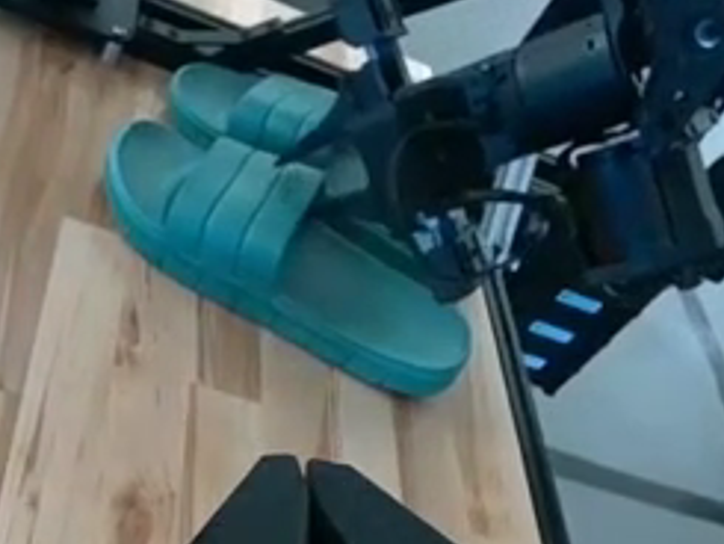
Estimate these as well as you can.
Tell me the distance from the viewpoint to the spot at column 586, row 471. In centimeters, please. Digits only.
200.4
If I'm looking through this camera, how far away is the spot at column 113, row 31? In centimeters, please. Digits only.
68.9
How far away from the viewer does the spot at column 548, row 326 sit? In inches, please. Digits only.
37.7
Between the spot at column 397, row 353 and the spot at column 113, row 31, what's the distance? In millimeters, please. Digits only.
317
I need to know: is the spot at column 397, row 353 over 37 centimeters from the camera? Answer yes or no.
yes
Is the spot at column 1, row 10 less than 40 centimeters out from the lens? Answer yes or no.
no
